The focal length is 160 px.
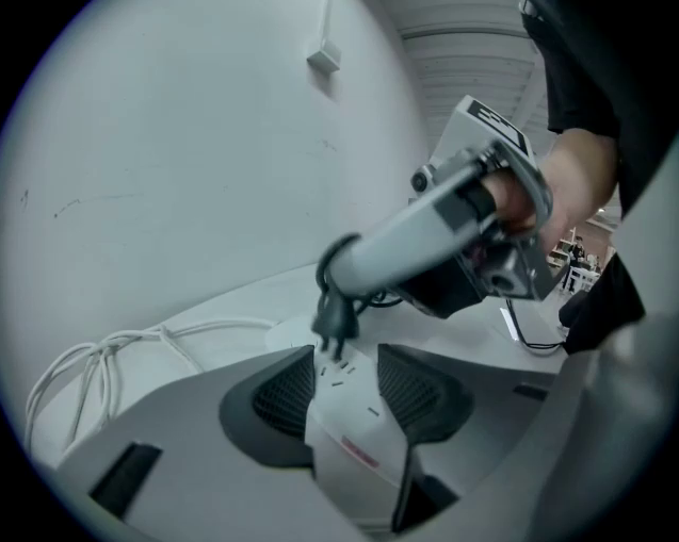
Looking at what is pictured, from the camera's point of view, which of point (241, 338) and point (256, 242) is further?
point (256, 242)

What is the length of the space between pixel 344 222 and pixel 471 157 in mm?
428

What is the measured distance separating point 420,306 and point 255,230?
0.287 meters

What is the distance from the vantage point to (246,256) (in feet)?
0.887

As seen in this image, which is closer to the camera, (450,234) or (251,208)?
(450,234)

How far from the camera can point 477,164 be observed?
0.269 ft

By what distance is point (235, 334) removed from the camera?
0.169 meters

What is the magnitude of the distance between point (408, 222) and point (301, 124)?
1.228 feet

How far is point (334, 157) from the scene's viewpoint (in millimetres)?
386

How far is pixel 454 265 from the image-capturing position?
12.1 centimetres

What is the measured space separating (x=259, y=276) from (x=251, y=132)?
26.9 cm

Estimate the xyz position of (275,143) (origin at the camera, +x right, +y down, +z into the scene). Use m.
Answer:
(-0.124, -0.247, 0.250)

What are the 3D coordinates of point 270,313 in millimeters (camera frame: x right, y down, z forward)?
(-101, 62, 221)

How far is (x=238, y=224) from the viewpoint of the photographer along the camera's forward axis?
24.3 cm

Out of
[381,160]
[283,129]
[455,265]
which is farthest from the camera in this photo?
[381,160]

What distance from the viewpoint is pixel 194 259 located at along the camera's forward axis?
0.643 feet

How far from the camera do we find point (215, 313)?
19.6cm

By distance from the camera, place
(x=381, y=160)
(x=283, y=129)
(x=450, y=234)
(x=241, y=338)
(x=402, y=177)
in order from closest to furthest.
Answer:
(x=450, y=234), (x=241, y=338), (x=283, y=129), (x=381, y=160), (x=402, y=177)

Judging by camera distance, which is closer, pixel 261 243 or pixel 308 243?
pixel 261 243

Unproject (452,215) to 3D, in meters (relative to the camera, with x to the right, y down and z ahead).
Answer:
(0.067, -0.033, 0.081)

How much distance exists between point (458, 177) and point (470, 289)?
0.098m

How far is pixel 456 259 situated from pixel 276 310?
9.21 inches

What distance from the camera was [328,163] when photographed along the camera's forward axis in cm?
37.7
